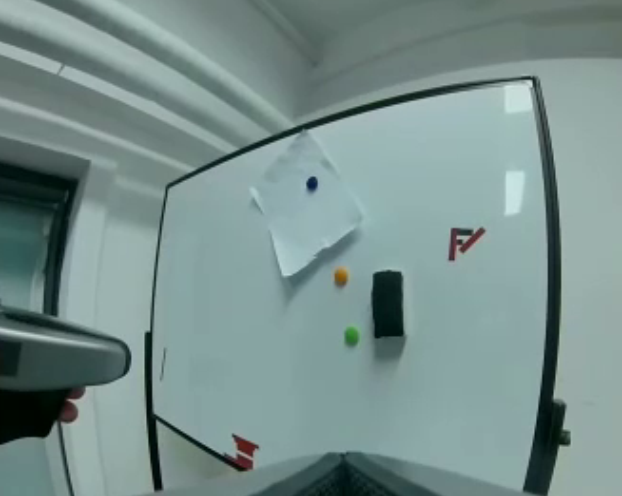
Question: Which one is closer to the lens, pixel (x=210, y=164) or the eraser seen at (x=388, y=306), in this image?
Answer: the eraser seen at (x=388, y=306)

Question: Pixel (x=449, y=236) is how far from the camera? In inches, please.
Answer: Somewhere near 18.1 inches.

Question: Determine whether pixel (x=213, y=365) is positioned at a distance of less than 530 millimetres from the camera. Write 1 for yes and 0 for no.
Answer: 0

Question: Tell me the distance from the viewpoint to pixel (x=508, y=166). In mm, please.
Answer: The camera is 425 millimetres from pixel (x=508, y=166).

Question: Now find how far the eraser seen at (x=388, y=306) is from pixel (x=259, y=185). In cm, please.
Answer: Just about 47.8 centimetres.

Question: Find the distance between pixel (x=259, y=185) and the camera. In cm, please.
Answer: 76.0 centimetres or so.

